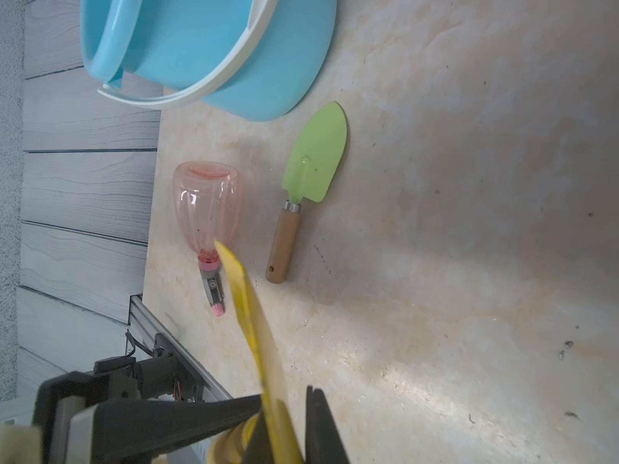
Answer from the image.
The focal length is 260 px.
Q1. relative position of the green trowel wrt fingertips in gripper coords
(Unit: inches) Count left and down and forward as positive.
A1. (-0.7, -1.7, 8.2)

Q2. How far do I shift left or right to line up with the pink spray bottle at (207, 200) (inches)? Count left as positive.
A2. 4.0

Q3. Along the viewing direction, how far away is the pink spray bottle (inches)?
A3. 11.7

